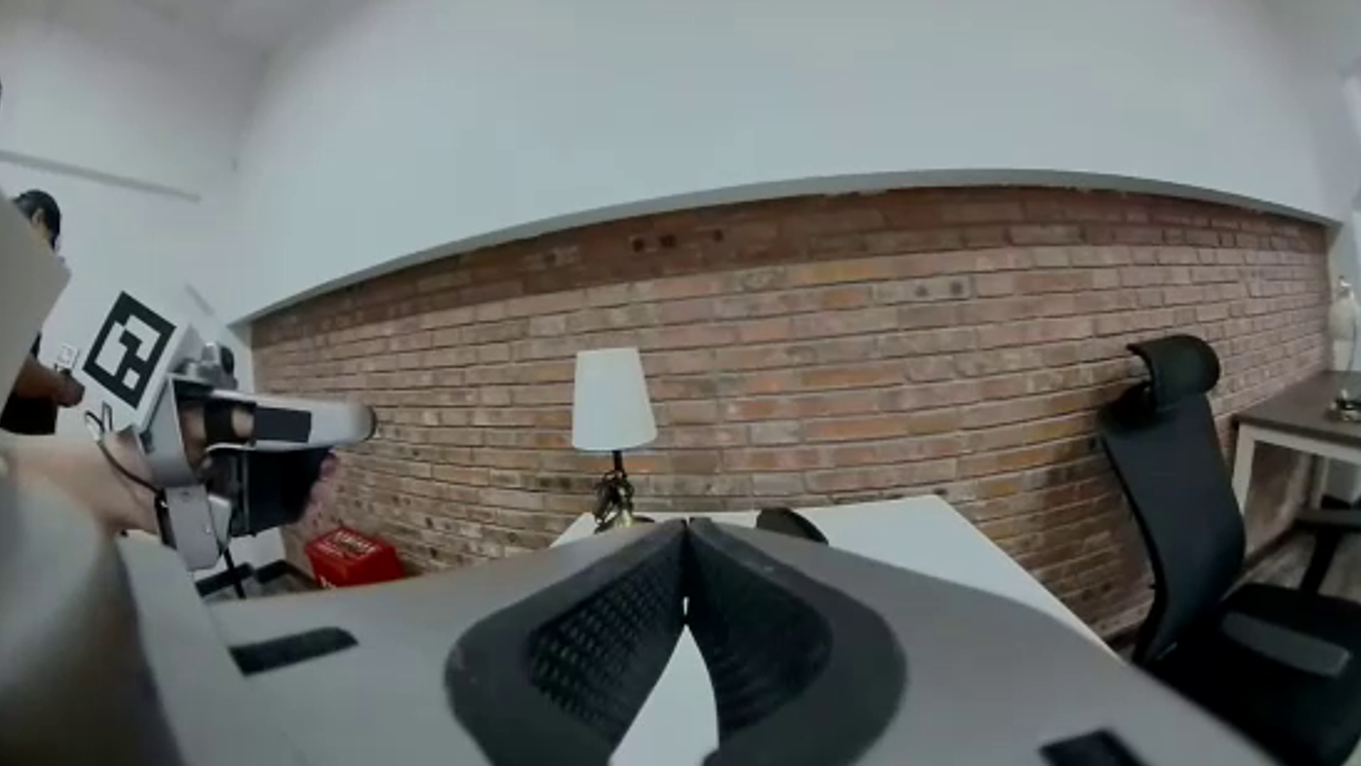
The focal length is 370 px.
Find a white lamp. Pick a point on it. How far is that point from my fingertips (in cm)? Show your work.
Where the fingertips would meet: pixel (669, 511), depth: about 10.7 cm
White lamp: pixel (613, 419), depth: about 62.8 cm
Forward = object depth - fingertip depth = 62.8 - 10.7 = 52.1 cm
Right of the fingertips: about -12.8 cm
Down from the fingertips: about 9.1 cm
Straight-line distance = sqrt(forward^2 + right^2 + down^2) = sqrt(52.1^2 + (-12.8)^2 + 9.1^2) = 54.4 cm
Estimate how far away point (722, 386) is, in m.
0.84
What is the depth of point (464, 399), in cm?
98.5
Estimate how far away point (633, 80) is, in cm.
75.5
